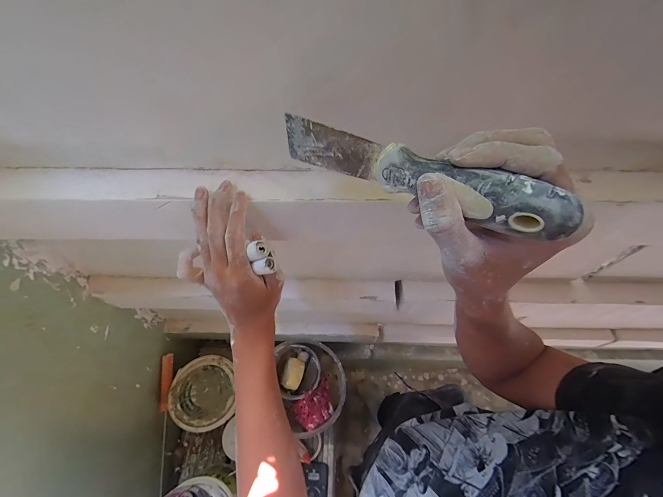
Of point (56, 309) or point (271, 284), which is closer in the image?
point (271, 284)

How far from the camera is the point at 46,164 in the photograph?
0.987 ft

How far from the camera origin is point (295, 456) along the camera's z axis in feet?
1.048

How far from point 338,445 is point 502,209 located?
1.428 meters

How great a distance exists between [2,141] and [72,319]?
351 mm

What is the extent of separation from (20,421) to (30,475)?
97 millimetres

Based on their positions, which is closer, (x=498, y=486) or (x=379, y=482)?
(x=498, y=486)

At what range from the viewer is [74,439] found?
52.0 centimetres

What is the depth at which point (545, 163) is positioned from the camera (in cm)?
13.9

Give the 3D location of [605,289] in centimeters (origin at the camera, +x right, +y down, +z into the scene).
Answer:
(48.3, 7.2, 50.0)

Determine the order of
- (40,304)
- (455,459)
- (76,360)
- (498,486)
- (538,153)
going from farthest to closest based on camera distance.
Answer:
1. (76,360)
2. (40,304)
3. (455,459)
4. (498,486)
5. (538,153)

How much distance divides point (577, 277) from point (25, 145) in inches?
31.10

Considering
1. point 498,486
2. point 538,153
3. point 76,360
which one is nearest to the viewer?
point 538,153

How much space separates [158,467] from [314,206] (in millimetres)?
850

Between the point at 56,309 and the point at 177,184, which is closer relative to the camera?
the point at 177,184

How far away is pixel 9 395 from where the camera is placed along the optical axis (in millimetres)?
417

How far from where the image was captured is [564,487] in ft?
0.719

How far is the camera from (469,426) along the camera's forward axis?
36.1cm

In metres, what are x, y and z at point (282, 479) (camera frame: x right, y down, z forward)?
(-0.051, 0.239, 0.293)

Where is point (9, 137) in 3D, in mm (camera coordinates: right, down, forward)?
(-315, -109, 278)

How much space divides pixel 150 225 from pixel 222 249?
10.1 centimetres

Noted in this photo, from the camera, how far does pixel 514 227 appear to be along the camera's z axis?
0.148 meters

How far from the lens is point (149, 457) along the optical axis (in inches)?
27.57
